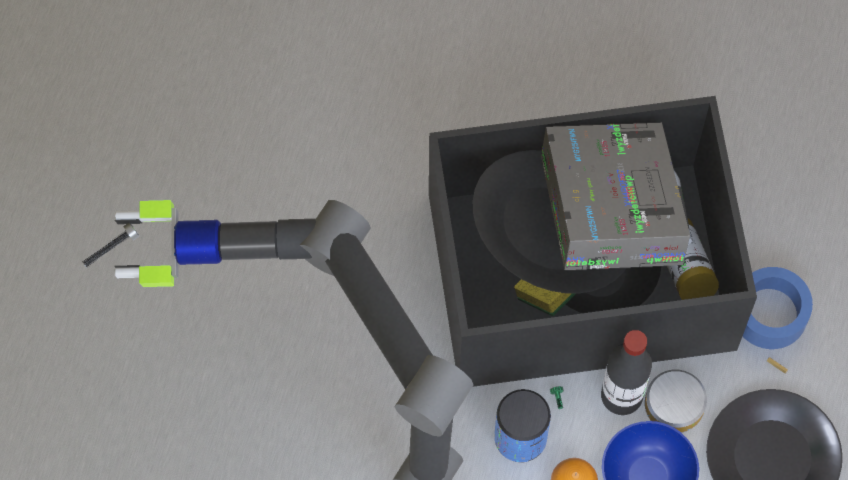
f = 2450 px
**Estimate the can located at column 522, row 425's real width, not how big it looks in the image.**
0.07 m.

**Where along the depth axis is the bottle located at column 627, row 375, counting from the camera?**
3.31 m.

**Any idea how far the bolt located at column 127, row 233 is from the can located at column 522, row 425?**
0.61 m.

